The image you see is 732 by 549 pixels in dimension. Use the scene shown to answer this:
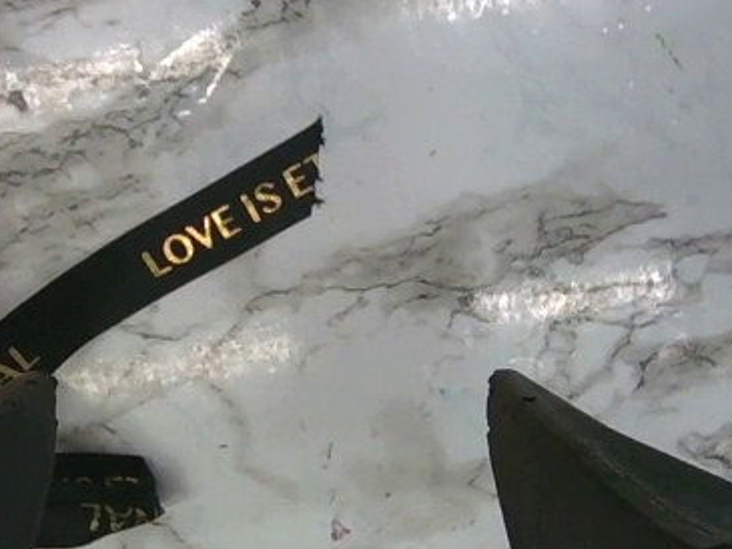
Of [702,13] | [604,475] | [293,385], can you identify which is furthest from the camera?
[293,385]

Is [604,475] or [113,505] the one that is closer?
[604,475]

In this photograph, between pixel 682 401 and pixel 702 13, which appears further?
pixel 682 401

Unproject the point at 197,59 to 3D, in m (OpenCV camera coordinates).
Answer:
(-0.053, -0.067, 0.242)

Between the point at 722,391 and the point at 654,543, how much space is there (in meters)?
0.21

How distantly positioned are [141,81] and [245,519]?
0.16 meters

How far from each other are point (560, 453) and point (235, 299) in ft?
0.55

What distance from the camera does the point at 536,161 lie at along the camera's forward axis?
0.25 metres

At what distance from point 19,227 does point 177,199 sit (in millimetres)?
55

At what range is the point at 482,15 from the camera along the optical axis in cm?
24.0

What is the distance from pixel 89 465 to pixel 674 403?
200 millimetres

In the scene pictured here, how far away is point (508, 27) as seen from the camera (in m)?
0.24

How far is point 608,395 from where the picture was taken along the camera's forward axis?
26.9cm

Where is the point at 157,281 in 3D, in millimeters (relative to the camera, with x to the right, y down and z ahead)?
(-70, 2, 258)

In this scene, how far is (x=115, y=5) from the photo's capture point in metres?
0.24

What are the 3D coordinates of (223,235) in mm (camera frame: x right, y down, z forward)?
(-47, -13, 255)

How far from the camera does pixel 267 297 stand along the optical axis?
26.0 cm

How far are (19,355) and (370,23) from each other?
0.493 feet

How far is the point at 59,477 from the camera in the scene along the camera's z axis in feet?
0.82

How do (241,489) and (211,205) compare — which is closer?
(211,205)

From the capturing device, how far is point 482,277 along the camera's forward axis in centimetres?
25.9

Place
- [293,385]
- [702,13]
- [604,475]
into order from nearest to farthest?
[604,475], [702,13], [293,385]

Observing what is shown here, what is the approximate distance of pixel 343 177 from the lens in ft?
0.82
